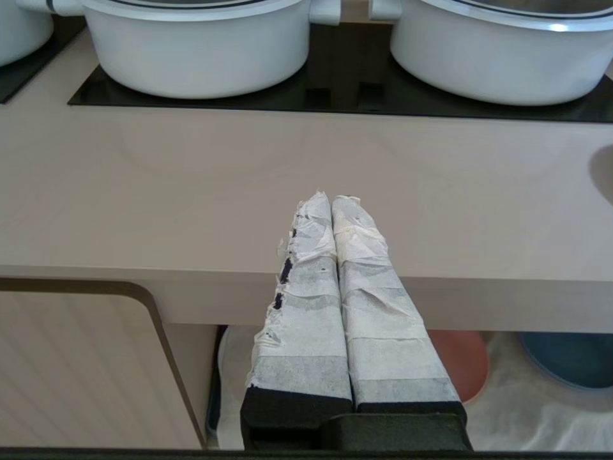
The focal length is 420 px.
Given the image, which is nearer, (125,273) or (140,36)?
(125,273)

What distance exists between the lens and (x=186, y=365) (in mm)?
551

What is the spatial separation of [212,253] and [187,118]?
24.4 centimetres

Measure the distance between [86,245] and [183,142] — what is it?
181 millimetres

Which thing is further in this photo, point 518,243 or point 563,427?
point 563,427

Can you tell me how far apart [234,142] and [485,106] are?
361 mm

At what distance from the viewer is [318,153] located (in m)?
0.50

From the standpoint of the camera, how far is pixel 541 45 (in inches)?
20.55

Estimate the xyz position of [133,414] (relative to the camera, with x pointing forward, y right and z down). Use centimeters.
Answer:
(56.7, -24.2, 25.9)

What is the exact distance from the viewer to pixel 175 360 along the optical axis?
0.50 m

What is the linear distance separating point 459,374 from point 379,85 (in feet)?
1.73

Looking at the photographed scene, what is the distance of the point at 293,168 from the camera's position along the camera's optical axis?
1.551 ft

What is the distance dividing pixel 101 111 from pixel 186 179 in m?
0.20

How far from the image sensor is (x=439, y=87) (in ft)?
2.02

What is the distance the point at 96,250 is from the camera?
370 mm

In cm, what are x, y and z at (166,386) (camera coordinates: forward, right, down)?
(50.8, -17.4, 19.5)

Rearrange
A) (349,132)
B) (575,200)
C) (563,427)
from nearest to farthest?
(575,200), (349,132), (563,427)

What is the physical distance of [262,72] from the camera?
22.23 inches

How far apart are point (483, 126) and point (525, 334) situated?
457 mm

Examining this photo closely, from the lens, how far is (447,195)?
451mm

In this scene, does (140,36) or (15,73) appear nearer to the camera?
(140,36)

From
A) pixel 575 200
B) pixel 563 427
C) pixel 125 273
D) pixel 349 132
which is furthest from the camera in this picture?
pixel 563 427

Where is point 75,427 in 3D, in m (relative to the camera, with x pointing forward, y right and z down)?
(0.598, -0.343, 0.294)
